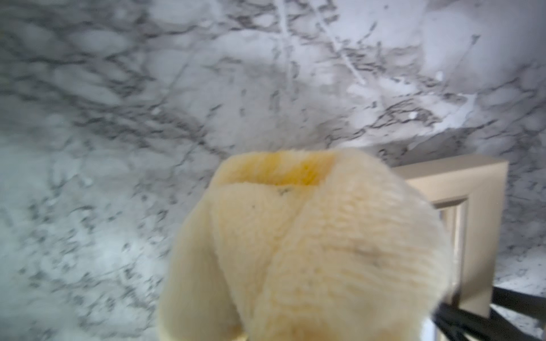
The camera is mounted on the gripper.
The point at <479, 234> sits 11.1 cm from the camera.
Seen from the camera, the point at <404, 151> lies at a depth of 11.3 cm.
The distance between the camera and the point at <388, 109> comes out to 10.6 cm.
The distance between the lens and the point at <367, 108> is 10.5 cm.
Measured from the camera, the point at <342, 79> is 10.0 cm away.
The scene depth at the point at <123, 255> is 11.3 cm.
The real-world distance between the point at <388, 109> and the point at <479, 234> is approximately 8.7 cm.
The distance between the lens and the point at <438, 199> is 10.4 cm.
